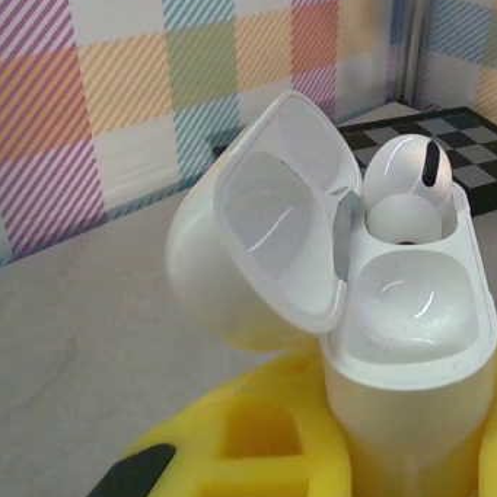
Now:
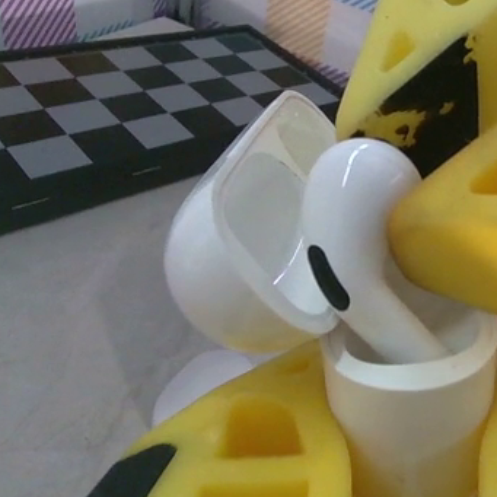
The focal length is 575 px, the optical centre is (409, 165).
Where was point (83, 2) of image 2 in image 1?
[339, 94]
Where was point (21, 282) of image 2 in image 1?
hidden
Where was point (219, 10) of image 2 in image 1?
[435, 94]
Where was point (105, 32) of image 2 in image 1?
[352, 116]
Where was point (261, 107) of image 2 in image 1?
[486, 173]
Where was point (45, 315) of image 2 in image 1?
hidden
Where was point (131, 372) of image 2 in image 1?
hidden
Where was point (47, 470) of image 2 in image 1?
hidden
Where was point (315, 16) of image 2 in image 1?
out of view
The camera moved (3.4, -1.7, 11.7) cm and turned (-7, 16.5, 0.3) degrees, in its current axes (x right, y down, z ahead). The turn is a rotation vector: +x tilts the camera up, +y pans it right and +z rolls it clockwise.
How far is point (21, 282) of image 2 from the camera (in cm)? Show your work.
Match in image 1: hidden, so can't triangulate
Estimated depth ≈ 35.2 cm
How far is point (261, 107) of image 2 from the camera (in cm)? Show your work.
Match in image 1: (486, 173)
Lens distortion: small
Without the rotation = (486, 173) rotated by (7, -16.5, -0.3) degrees = (319, 102)
Shift in x = 319 - 261 = 58 px
Pixels from centre = 319 - 409 = -90 px
Depth = (focal length * move right - pixels from centre * move ahead) / shift = (575 * 3.4 - (-90) * 11.7) / 58 = (1955 - (-1053)) / 58 = 3008 / 58 = 51.9 cm
